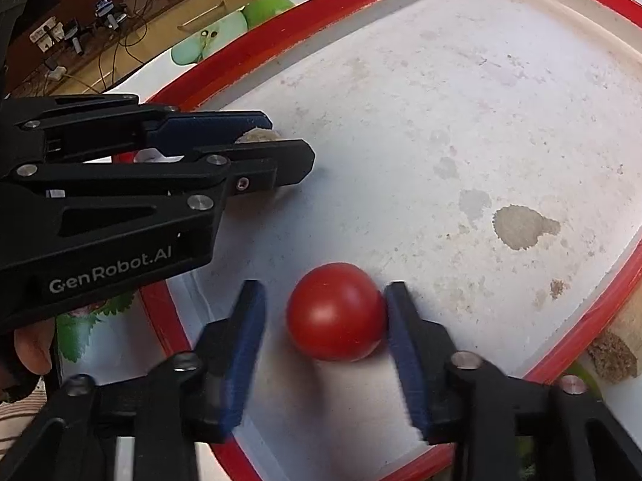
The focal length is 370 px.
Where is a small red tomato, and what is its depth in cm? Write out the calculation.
Location: (337, 309)
Endpoints: (286, 312), (385, 312)
Size in the image = 385 - 286 = 99 px
Actual size ≈ 3.0 cm
Distance = focal length × actual size / size in the image = 370 × 3.0 / 99 = 11.2 cm
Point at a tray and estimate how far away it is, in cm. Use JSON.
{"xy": [511, 132], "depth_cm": 15.4}
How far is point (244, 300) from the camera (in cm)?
10.6
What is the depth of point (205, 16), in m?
1.48
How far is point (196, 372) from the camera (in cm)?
7.3
